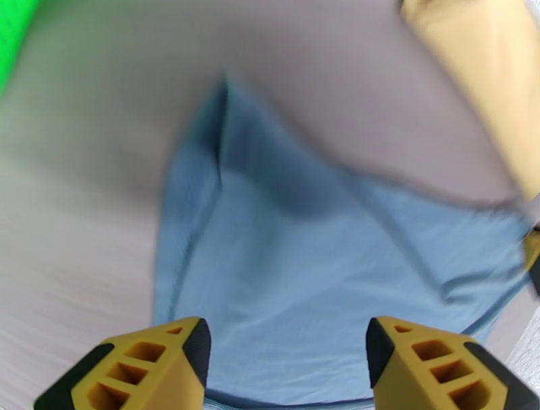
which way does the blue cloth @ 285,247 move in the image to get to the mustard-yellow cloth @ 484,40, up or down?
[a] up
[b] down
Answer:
a
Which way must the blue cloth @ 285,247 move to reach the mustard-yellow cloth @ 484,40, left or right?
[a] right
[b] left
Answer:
a
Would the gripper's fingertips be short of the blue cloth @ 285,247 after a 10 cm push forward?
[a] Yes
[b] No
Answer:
b
